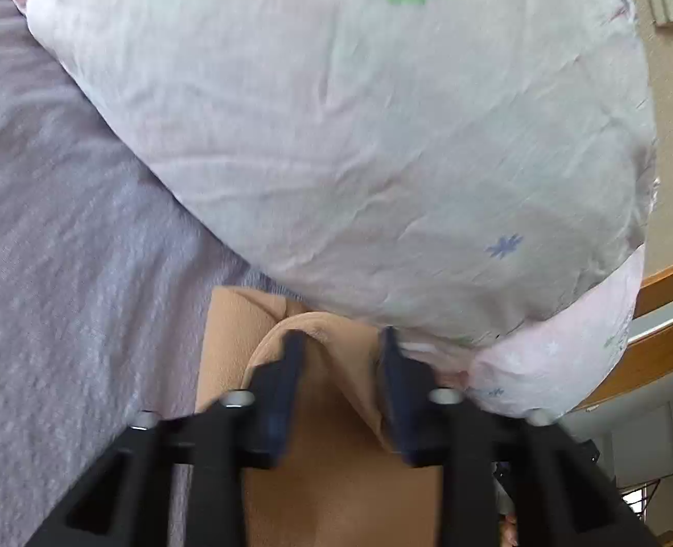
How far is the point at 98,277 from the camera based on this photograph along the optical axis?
10.9 centimetres

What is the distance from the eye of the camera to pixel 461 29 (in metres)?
0.105

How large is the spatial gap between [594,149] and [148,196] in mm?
285

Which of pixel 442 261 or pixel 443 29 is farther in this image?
pixel 442 261

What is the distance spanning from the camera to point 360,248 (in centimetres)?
19.5

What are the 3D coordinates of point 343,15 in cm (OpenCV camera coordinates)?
(0.2, -10.6, 10.0)

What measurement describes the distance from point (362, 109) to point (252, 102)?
5.0 centimetres

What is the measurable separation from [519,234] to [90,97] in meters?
0.282

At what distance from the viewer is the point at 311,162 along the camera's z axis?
0.486ft

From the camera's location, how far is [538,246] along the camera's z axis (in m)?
0.212

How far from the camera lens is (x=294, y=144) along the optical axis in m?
0.142

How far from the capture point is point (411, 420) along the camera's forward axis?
0.244 ft

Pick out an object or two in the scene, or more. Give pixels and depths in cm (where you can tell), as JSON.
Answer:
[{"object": "lilac bed cover", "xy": [45, 284]}, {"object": "pale flowered pillow", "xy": [344, 119], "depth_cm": 13.2}, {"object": "tan small garment", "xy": [339, 490]}]

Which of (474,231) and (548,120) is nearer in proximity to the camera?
(548,120)

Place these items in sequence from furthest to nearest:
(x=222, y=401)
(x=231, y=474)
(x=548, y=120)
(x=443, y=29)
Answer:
1. (x=548, y=120)
2. (x=443, y=29)
3. (x=222, y=401)
4. (x=231, y=474)

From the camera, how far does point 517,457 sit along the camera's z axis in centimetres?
6.2

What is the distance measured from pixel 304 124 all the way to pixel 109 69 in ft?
0.402

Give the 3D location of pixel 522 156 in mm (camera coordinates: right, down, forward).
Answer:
(108, -67, 152)
